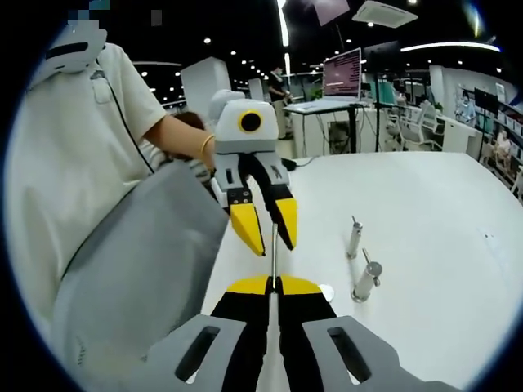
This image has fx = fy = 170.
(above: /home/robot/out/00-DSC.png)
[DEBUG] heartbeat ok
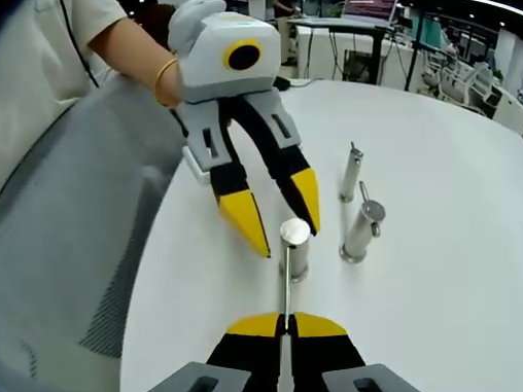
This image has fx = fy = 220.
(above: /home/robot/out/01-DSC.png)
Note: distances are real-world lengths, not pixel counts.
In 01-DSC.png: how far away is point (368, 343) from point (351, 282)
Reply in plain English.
Just about 2.2 inches.
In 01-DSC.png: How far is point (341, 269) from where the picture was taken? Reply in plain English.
It's about 6.9 inches away.
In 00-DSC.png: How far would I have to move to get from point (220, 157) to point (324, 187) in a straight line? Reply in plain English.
Just about 11.3 inches.
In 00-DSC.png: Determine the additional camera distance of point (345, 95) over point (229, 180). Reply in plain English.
16.4 inches more distance.
